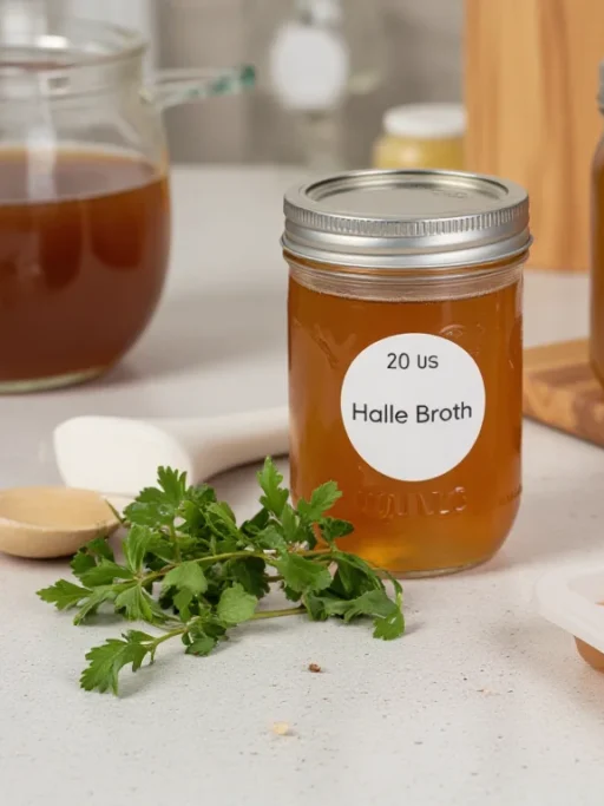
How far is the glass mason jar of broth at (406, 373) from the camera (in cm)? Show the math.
Opposite edges: (406, 169), (406, 575)
Real size ~ 12.5 cm
Apparent size = 575 - 169 = 406 px
Focal length ~ 3370 px
Depth = focal length * real size / apparent size = 3370 * 12.5 / 406 = 103.8 cm
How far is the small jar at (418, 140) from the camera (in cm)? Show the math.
Opposite edges: (374, 144), (464, 144)
Real size ~ 3.9 cm
Apparent size = 464 - 374 = 90 px
Depth = focal length * real size / apparent size = 3370 * 3.9 / 90 = 146.0 cm
